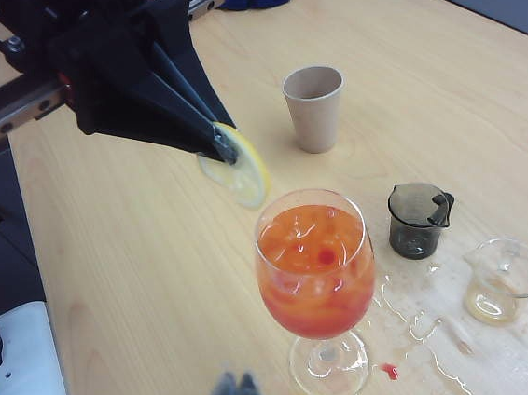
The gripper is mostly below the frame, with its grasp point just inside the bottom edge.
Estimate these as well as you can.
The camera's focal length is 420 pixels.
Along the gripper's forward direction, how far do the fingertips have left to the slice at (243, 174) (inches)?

5

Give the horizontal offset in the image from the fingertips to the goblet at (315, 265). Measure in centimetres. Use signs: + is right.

+3

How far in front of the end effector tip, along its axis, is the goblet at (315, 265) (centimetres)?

14

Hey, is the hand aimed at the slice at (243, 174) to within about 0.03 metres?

yes

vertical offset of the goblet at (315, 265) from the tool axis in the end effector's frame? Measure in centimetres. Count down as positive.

+7

